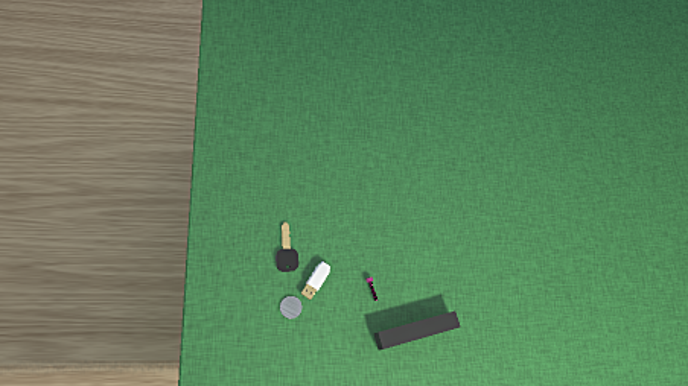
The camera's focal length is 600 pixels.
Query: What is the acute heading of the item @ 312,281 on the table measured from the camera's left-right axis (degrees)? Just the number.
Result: 58
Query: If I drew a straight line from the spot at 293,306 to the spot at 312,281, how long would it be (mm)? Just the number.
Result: 32
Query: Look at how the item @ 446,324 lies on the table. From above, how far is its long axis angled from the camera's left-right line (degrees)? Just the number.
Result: 16
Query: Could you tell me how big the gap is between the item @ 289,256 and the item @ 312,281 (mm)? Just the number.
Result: 16
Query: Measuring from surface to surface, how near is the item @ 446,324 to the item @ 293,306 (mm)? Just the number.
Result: 79
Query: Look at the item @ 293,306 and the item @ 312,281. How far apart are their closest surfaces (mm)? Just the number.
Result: 5
